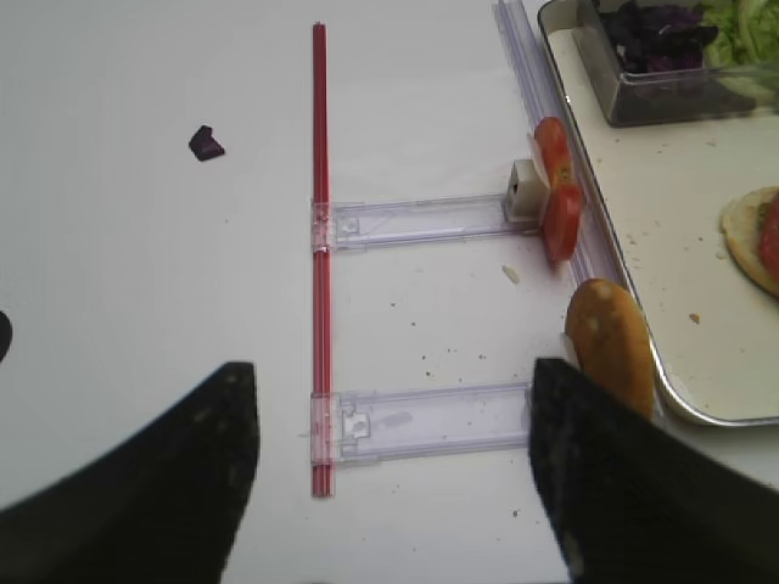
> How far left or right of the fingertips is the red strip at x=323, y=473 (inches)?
1.4 inches to the left.
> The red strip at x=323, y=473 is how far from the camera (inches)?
12.5 inches.
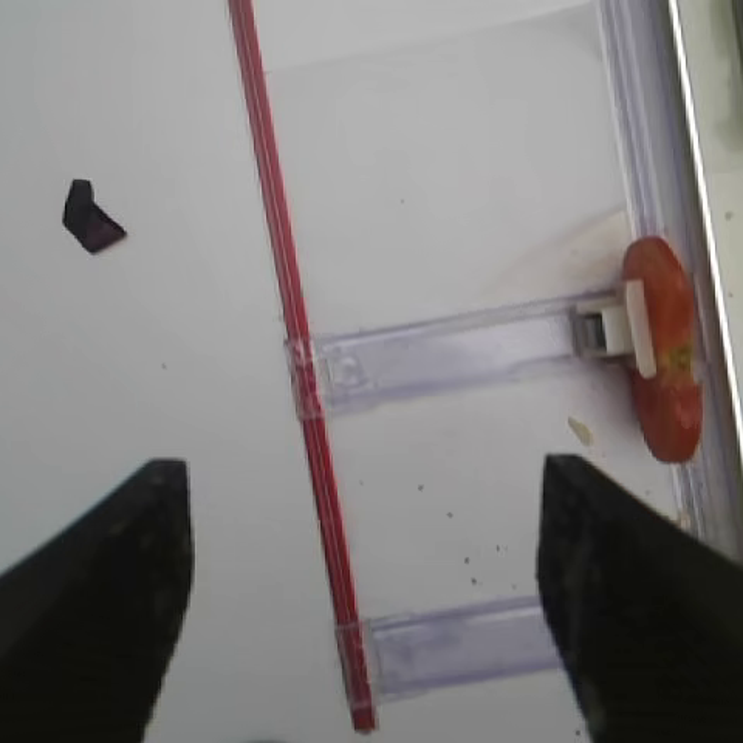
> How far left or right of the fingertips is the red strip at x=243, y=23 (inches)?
2.1 inches to the left.
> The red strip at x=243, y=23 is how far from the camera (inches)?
13.9 inches.
